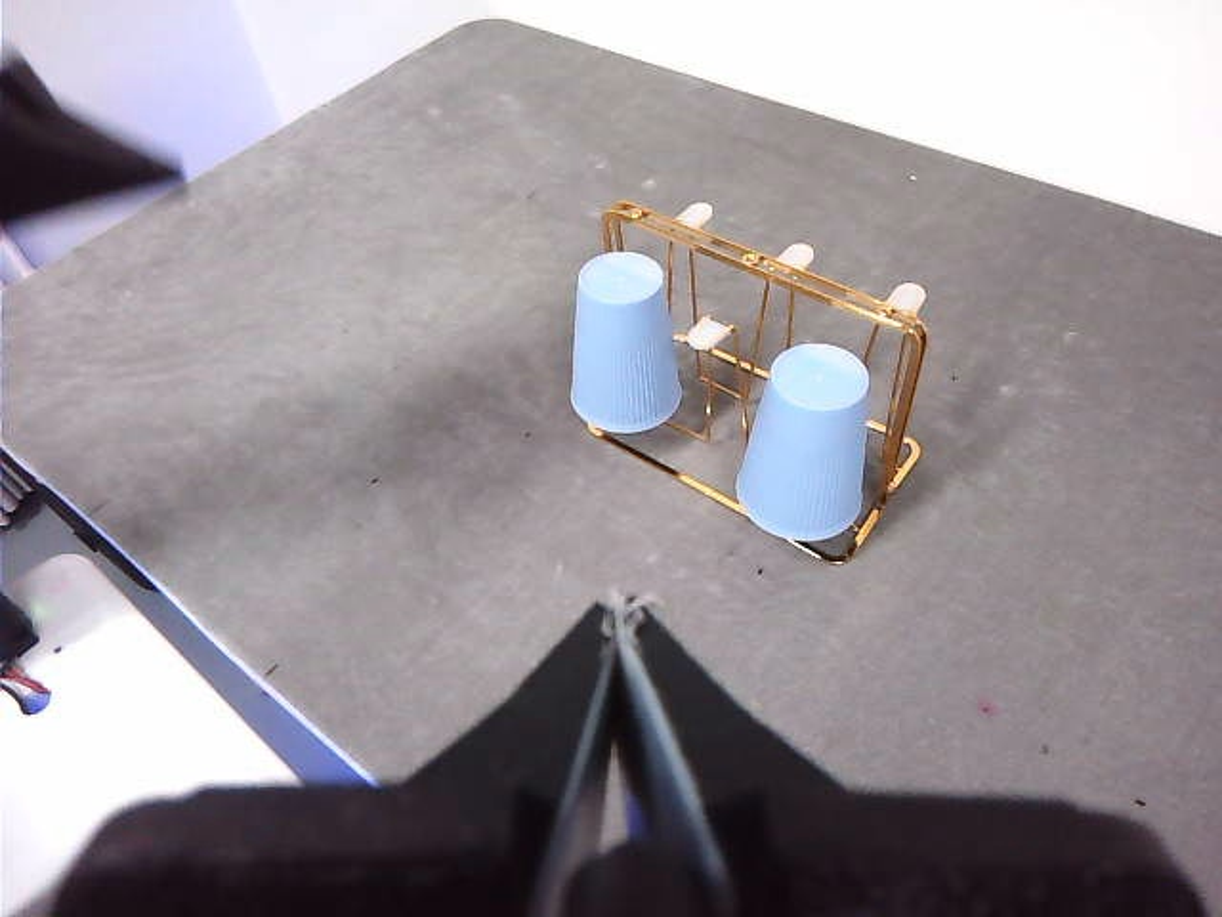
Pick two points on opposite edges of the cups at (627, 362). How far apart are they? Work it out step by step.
True size ≈ 12.1 cm
Endpoints: (627, 253), (627, 434)
Apparent size = 434 - 253 = 181 px
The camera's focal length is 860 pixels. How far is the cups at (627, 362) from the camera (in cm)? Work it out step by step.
Depth = focal length * true size / apparent size = 860 * 12.1 / 181 = 57.5 cm
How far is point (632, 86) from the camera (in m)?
0.973
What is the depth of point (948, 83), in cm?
81.2
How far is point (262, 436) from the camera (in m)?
0.683
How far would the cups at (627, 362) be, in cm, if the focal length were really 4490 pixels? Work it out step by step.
Depth = focal length * true size / apparent size = 4490 * 12.1 / 181 = 300.2 cm
